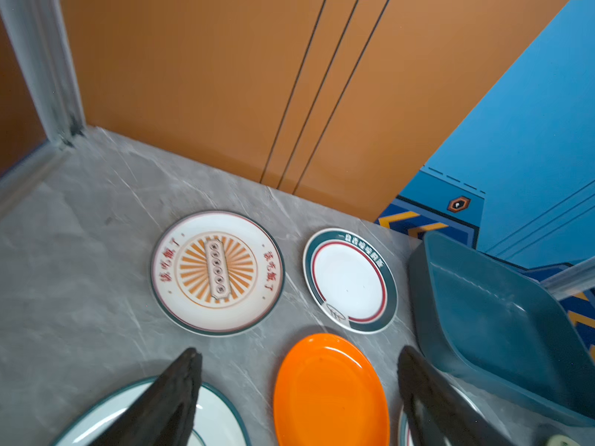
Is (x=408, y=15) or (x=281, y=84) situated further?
(x=281, y=84)

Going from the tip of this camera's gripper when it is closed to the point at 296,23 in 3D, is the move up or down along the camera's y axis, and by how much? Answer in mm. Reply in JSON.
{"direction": "up", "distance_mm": 299}

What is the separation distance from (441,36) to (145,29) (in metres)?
0.406

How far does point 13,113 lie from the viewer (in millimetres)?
340

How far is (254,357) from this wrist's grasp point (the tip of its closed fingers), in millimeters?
253

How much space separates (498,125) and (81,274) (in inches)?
25.06

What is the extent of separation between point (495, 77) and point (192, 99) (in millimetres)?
467

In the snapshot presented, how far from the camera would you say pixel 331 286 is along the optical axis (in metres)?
0.417

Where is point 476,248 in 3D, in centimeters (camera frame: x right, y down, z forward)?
(46.1, 6.0, 63.7)

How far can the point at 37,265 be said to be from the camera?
0.284 m

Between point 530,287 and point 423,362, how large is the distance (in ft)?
2.137

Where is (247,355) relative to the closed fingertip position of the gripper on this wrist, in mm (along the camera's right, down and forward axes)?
(-62, 105, 220)

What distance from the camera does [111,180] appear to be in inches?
14.96

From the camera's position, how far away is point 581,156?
1.459 feet

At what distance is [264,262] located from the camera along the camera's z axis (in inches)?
15.45

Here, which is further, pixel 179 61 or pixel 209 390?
pixel 179 61

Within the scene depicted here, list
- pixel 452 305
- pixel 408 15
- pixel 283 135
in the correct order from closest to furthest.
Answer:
pixel 408 15
pixel 283 135
pixel 452 305

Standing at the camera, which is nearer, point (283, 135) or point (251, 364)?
point (251, 364)

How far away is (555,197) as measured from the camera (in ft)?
1.681

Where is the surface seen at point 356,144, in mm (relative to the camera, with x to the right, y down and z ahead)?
(107, -135, 451)

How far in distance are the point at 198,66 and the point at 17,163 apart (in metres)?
0.278

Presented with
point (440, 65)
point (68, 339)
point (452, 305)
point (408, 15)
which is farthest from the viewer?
point (452, 305)

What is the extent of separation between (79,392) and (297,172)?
16.21 inches

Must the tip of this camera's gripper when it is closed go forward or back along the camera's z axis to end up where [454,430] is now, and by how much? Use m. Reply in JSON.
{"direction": "back", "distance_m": 0.029}

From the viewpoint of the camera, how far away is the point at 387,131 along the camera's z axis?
0.430 meters

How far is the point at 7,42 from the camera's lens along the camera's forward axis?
1.023 ft

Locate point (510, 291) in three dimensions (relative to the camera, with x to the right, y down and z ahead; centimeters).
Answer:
(47.2, 14.2, 55.1)
